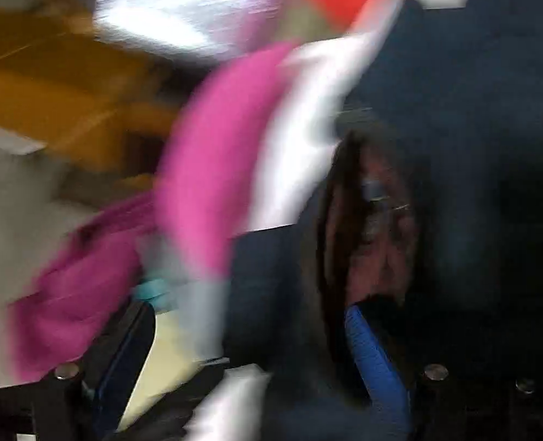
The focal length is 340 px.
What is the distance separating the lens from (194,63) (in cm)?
85.4

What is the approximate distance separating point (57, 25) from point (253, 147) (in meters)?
0.96

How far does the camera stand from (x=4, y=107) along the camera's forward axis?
0.76 meters

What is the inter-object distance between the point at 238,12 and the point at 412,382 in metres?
0.86

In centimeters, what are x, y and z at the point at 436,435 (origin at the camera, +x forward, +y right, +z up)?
(5.4, 3.6, -4.6)

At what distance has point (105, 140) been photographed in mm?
872

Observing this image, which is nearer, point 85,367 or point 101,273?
point 85,367

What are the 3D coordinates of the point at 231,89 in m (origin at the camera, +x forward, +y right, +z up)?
(0.488, -0.060, 0.204)

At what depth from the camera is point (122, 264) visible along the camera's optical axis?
0.75 metres

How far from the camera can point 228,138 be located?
0.48 metres

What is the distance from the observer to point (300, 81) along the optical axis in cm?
48.7

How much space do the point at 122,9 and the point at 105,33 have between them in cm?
10.3

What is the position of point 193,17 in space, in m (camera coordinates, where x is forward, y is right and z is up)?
(0.733, -0.193, 0.527)

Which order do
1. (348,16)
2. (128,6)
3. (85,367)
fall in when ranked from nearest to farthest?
(85,367) < (348,16) < (128,6)

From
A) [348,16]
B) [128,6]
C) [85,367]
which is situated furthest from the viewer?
[128,6]

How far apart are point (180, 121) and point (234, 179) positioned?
44.3 cm

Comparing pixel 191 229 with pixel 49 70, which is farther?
pixel 49 70

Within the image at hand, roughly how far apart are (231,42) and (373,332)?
874 mm

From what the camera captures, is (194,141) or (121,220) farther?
(121,220)

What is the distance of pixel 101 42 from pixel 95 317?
84.5cm

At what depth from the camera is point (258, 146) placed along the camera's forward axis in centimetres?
52.0

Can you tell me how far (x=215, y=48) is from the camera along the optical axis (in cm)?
81.4

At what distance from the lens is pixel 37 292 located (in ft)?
2.35
